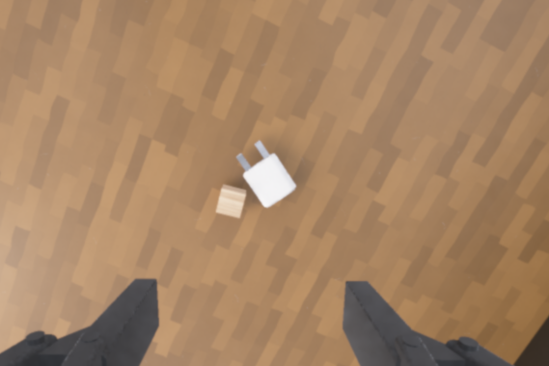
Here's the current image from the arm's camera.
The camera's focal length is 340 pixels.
**Question:** From the tips of the fingers, how far forward along the approach axis is the block near (231, 201)? No need to be exact. Tell me briefly.
**Answer:** 20 centimetres from the fingertips.

**Question:** Does the hand's line of travel pass the charger near (267, 177) at a distance of 2.1 centimetres or less? (Y/N)
**Answer:** N

**Question:** To line the hand up with the block near (231, 201), how far left or right, and how far up or down? No need to be exact. Answer in a sentence.
**Answer:** Go 2 centimetres to the left and 0 centimetres up.

**Question:** How far should you strafe to line up with the surface at (404, 57)? No need to be exact. Answer in a sentence.
**Answer:** It's 15 centimetres to the right.

**Question:** how much further does the gripper need to advance to be level with the charger near (267, 177)
No need to be exact. Tell me briefly.
**Answer:** 21 centimetres along the approach axis.

